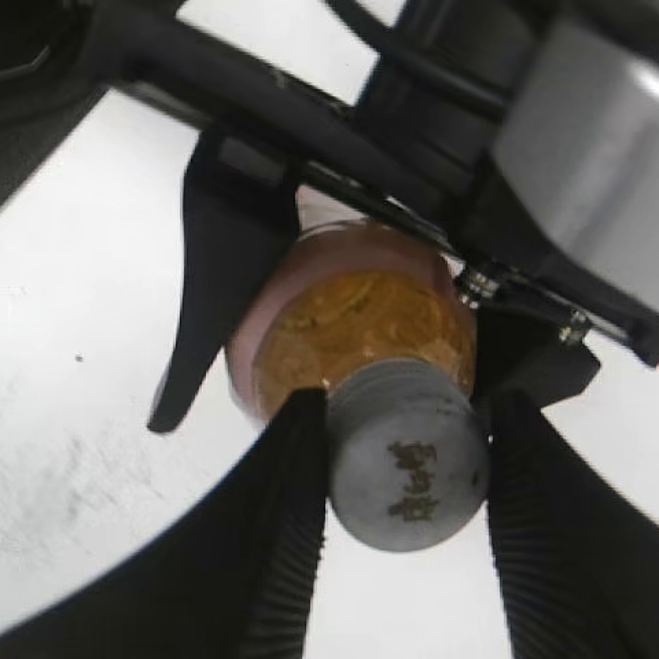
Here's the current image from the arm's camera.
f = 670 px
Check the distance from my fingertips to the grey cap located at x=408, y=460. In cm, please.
1.0

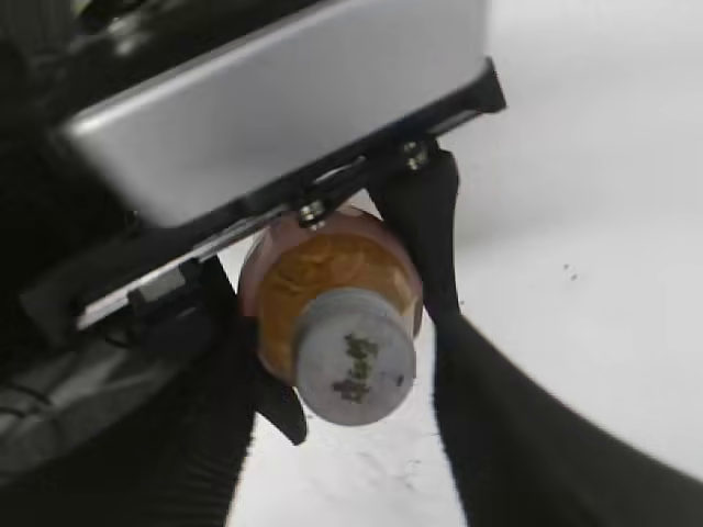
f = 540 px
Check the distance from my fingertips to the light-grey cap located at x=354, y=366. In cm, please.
0.3

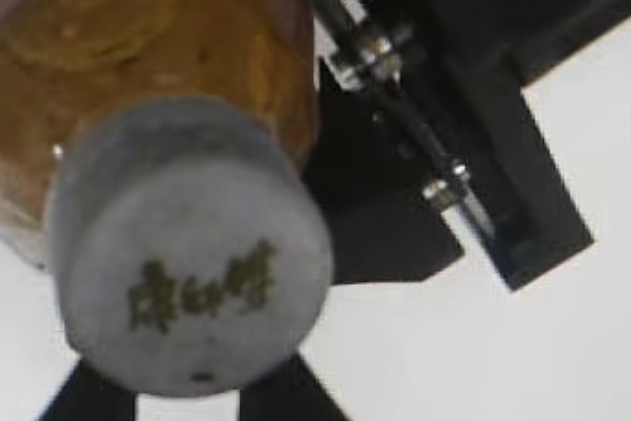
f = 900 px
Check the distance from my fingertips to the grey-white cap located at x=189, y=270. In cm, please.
3.7

